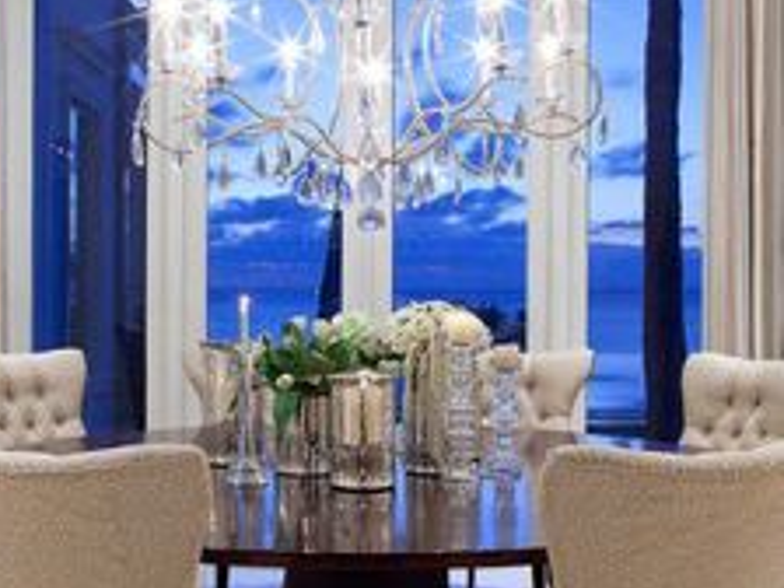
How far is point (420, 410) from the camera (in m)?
3.320
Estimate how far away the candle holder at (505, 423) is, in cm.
349.0
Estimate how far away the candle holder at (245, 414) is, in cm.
330.7
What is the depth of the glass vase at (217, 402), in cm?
346.5
